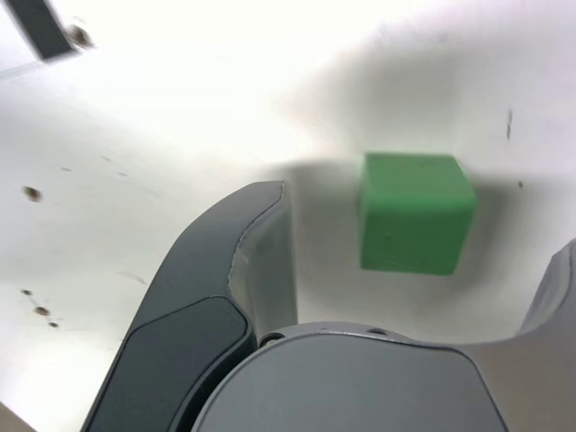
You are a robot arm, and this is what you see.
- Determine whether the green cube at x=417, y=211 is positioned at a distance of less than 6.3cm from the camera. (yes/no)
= no
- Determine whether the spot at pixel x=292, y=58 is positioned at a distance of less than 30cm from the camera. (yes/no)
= yes
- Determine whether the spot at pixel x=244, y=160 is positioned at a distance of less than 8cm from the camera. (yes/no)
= no
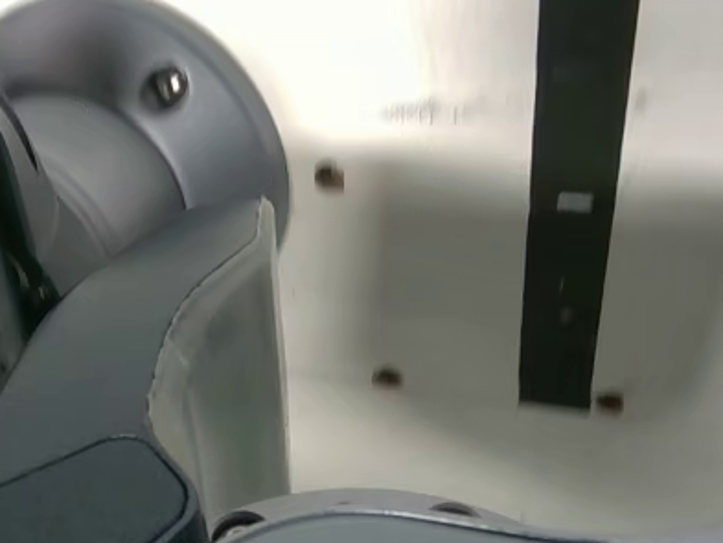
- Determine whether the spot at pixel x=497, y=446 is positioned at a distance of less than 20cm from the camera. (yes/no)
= no
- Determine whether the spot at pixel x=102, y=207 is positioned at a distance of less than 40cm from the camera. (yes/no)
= yes
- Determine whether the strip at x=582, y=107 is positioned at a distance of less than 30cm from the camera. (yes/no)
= yes
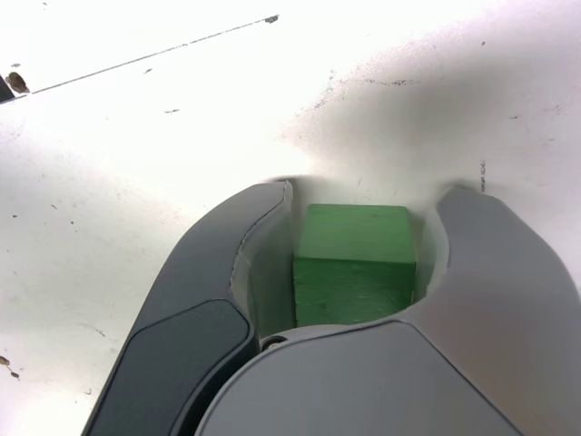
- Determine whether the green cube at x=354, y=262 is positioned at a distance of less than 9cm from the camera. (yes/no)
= no
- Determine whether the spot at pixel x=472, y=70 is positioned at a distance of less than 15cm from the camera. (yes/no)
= yes
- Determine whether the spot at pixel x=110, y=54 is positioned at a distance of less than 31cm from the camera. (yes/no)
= yes
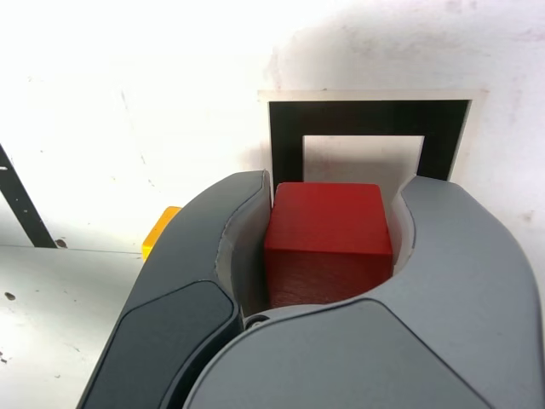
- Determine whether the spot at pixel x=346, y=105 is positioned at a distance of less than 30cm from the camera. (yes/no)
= yes
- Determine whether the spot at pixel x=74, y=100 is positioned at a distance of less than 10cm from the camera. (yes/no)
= no
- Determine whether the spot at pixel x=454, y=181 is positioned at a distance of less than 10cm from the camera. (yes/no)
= no
